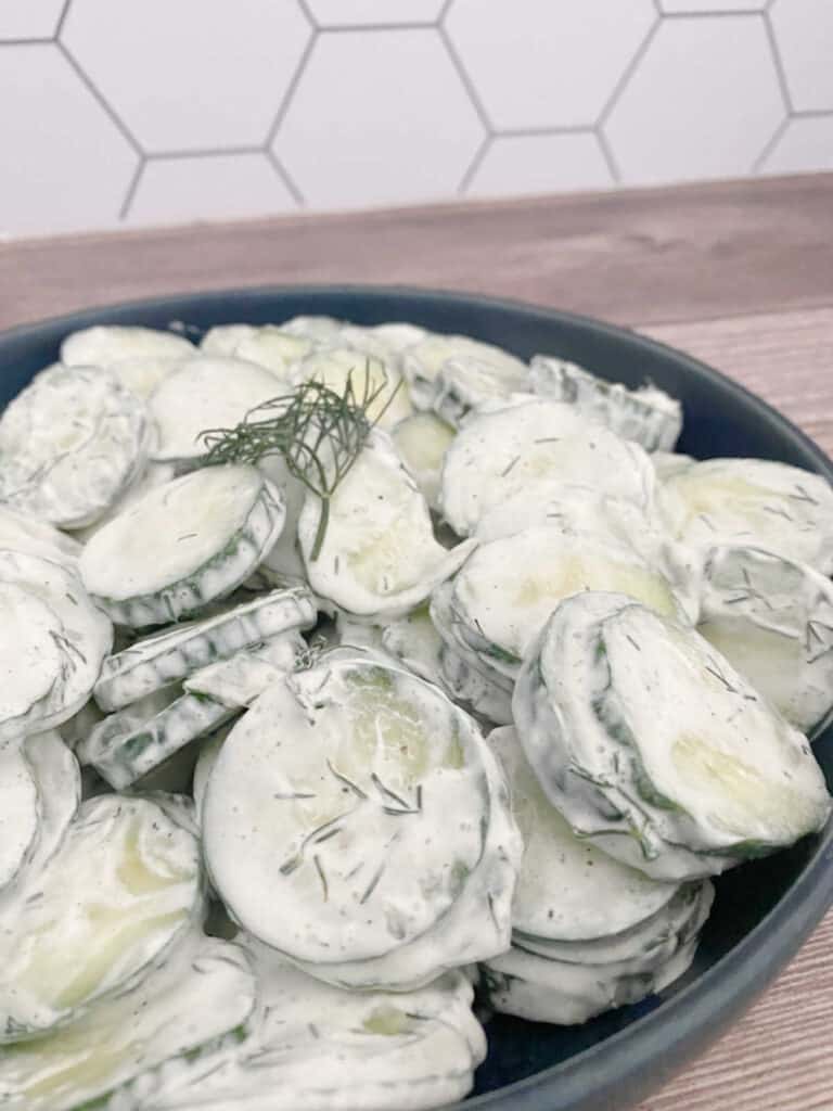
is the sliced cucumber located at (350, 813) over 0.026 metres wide yes
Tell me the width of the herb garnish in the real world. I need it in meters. approximately 0.040 metres
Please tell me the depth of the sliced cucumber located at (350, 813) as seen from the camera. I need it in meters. approximately 0.286 metres
